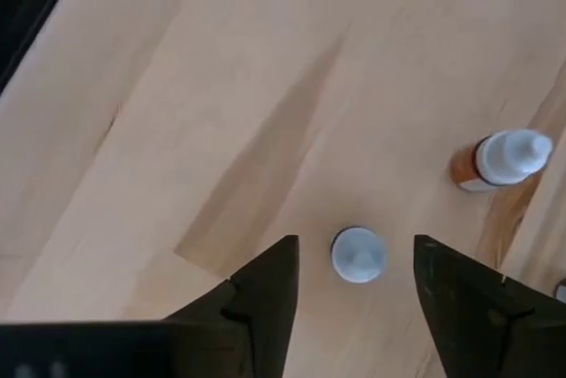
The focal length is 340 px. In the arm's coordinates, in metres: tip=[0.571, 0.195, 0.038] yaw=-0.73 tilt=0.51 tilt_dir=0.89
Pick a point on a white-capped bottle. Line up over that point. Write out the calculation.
White-capped bottle: at (495, 163)
Spot straight below the gripper: (360, 247)
Offset right in the image: about 0.045 m
Offset up in the image: about 0.027 m
Image right, in the arm's axes = (cos(yaw), sin(yaw)) = (cos(-0.73), sin(-0.73)) = (0.745, -0.667)
Image up, in the arm's axes = (-sin(yaw), cos(yaw)) = (0.667, 0.745)
Move = offset right * image right + offset up * image up = 0.045 * (0.745, -0.667) + 0.027 * (0.667, 0.745) = (0.052, -0.010) m
New position = tip + move = (0.571, 0.195) + (0.052, -0.010) = (0.623, 0.185) m
Length of the move = sqrt(0.052^2 + (-0.010)^2) = 0.053 m
Lined up before the move (within 0.02 m)? 0.053 >= 0.02, so no
